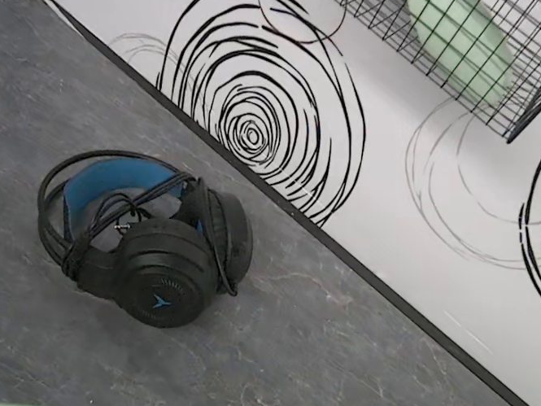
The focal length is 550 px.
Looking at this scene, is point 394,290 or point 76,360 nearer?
point 76,360

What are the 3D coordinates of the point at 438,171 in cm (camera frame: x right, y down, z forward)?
(18.8, -3.1, 63.2)

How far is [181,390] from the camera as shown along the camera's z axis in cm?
49.8

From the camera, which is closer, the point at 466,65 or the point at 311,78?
the point at 466,65

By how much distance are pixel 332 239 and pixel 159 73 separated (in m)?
0.332

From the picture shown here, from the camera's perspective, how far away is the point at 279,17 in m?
0.668

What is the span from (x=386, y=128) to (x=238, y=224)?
22.6 cm

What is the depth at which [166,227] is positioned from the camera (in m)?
0.486

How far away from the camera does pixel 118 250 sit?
0.490m

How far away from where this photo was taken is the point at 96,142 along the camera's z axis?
65.7cm

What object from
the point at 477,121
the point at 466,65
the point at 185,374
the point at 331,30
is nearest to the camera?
the point at 466,65

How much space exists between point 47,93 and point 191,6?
210 mm

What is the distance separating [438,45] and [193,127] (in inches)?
17.96

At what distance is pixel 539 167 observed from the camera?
57.0 cm

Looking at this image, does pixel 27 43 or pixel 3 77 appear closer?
pixel 3 77

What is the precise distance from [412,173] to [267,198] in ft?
0.589

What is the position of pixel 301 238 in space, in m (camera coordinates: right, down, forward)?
(0.037, 0.044, 0.683)

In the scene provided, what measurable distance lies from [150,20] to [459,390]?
59.9cm

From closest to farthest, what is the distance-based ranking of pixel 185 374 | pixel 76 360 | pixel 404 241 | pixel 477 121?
pixel 76 360 < pixel 185 374 < pixel 477 121 < pixel 404 241

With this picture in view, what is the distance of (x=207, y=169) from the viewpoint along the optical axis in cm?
70.3

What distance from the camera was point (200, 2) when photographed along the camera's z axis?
28.23 inches

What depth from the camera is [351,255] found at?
28.50 inches

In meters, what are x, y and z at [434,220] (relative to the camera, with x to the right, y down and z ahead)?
(0.192, 0.023, 0.654)
